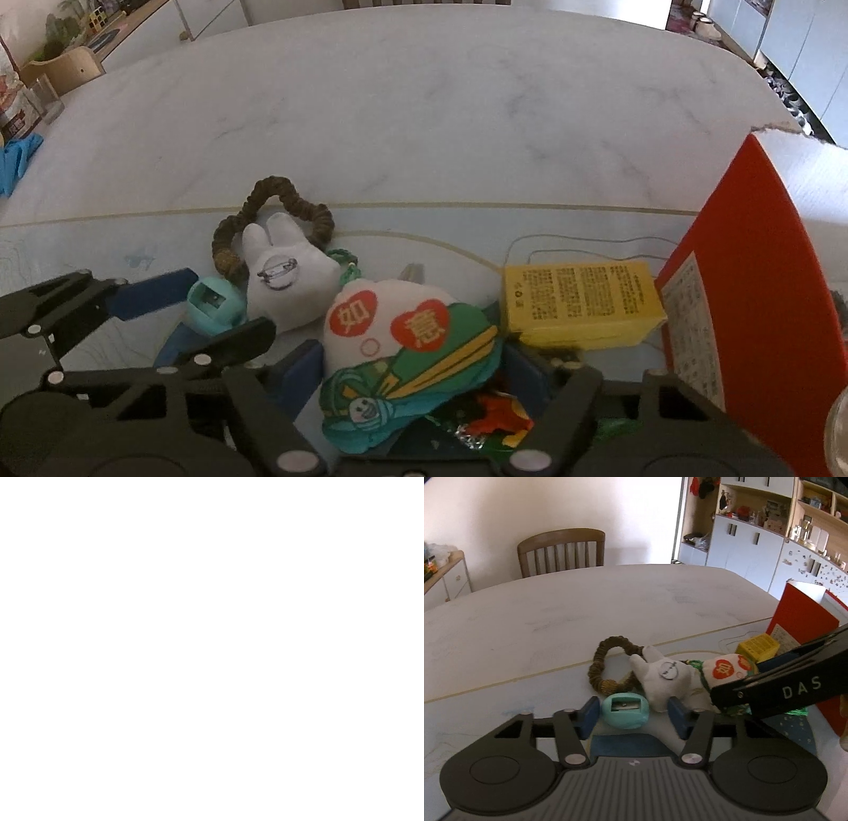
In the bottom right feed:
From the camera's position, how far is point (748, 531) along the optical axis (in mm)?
1591

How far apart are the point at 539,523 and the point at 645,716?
104.7cm

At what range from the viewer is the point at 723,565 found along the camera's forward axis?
209.7 cm

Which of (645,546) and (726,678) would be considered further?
(645,546)

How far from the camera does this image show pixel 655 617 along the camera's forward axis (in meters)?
0.285

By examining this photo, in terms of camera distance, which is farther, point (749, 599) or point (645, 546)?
point (645, 546)

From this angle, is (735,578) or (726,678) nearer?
(726,678)

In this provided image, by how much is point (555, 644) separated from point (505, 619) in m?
0.117

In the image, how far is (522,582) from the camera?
1.167 ft

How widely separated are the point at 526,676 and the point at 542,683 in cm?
2.2

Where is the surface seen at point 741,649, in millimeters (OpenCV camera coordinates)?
(123, -5, 206)

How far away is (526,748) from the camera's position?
59mm

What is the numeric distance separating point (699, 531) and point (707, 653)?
315.0cm

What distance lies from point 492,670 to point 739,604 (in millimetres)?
432

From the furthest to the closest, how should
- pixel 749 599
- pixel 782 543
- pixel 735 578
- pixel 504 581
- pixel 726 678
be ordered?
1. pixel 782 543
2. pixel 504 581
3. pixel 735 578
4. pixel 749 599
5. pixel 726 678

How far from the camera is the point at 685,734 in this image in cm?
9.8

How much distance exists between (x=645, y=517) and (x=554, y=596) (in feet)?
3.233

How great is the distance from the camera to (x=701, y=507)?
2.292 meters

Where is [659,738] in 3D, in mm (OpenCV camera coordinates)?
(20, 69, 150)

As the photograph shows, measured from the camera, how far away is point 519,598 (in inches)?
11.99

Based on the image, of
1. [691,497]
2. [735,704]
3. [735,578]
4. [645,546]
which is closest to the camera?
[735,704]

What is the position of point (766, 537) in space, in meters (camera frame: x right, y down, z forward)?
(1.345, -1.186, 1.432)

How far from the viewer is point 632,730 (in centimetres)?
15.4
